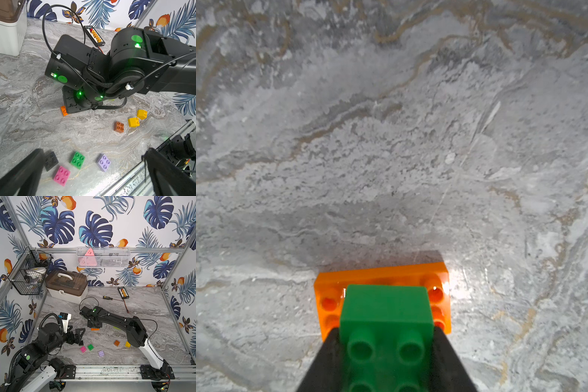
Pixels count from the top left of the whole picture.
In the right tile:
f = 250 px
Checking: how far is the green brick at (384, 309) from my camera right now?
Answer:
8.4 centimetres
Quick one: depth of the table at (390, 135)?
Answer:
11.4 centimetres
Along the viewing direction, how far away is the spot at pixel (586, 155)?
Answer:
11.7 centimetres
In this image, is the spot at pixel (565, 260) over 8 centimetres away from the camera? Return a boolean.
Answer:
true
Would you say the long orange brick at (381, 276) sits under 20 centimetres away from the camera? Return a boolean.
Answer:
true
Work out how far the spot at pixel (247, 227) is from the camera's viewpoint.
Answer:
12.1 centimetres
